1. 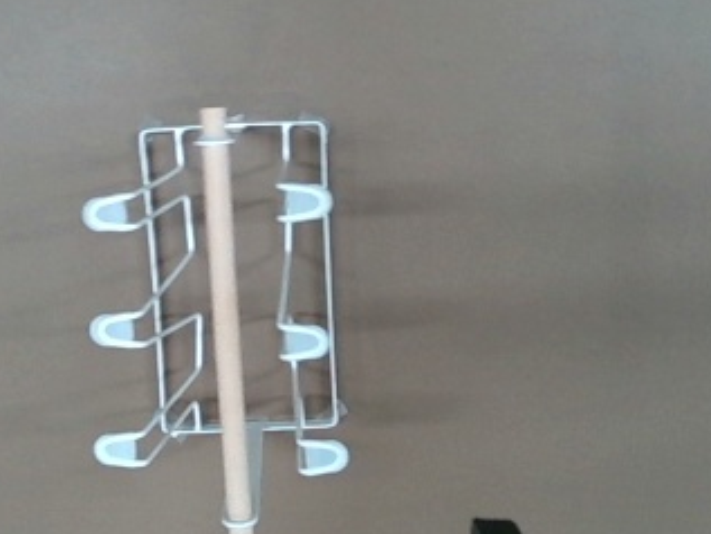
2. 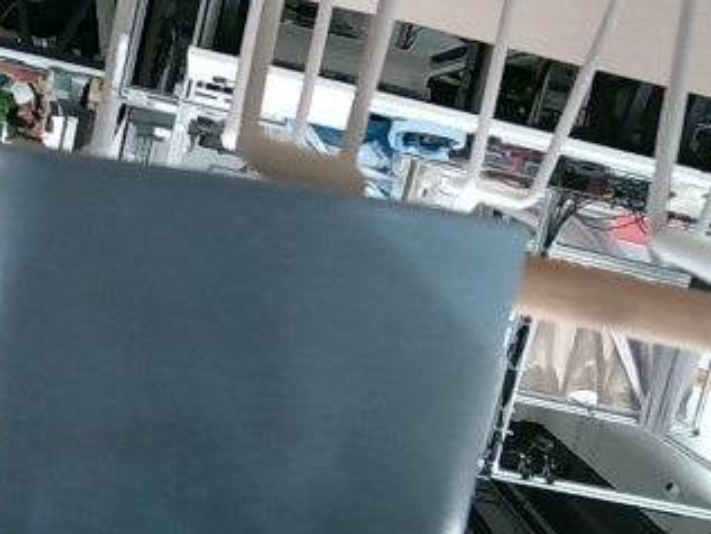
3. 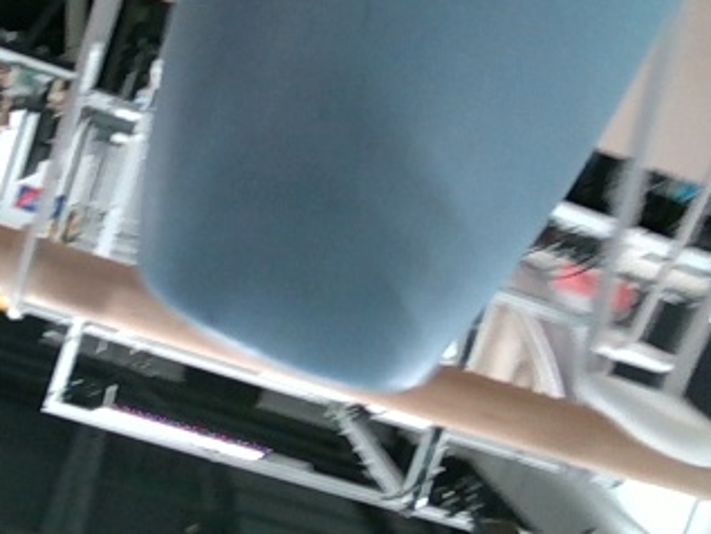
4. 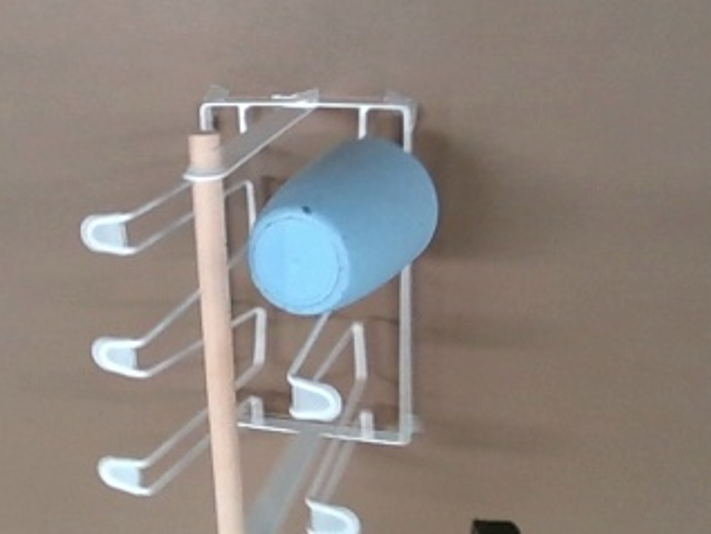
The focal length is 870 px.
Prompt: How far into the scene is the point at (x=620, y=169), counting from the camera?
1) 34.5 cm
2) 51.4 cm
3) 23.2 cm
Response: 2) 51.4 cm

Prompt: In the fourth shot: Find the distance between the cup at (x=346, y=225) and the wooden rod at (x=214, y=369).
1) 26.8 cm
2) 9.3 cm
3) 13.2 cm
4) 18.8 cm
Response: 2) 9.3 cm

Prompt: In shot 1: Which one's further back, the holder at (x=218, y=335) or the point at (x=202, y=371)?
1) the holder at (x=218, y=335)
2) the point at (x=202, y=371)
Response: 2) the point at (x=202, y=371)

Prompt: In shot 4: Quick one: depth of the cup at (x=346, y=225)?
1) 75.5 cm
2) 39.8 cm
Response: 2) 39.8 cm

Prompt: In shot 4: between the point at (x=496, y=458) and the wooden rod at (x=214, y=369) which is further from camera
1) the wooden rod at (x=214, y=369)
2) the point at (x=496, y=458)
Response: 2) the point at (x=496, y=458)

